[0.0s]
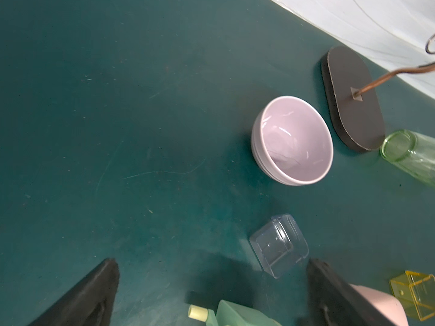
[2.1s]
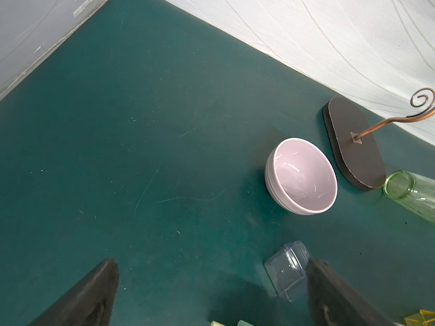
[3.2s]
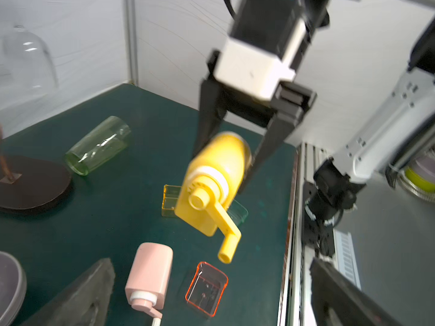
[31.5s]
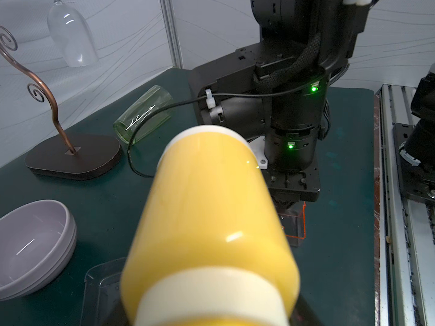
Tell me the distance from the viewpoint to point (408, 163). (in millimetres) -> 358
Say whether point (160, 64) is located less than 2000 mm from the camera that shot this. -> yep
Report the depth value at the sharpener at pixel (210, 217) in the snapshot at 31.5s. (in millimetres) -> 64
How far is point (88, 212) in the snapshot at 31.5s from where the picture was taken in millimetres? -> 349
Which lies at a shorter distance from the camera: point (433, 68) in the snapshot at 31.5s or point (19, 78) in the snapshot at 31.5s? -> point (433, 68) in the snapshot at 31.5s
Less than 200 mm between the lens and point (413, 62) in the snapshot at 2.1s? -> nope
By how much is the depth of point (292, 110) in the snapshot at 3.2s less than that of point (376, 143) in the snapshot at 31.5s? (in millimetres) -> 246
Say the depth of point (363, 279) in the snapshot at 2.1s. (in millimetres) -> 347
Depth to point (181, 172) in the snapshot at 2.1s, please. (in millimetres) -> 319
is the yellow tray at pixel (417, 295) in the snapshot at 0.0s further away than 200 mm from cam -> yep
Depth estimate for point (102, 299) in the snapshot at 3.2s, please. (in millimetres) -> 86
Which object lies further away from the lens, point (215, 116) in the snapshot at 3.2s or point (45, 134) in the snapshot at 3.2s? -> point (45, 134) in the snapshot at 3.2s
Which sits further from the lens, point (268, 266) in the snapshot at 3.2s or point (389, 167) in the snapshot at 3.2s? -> point (389, 167) in the snapshot at 3.2s
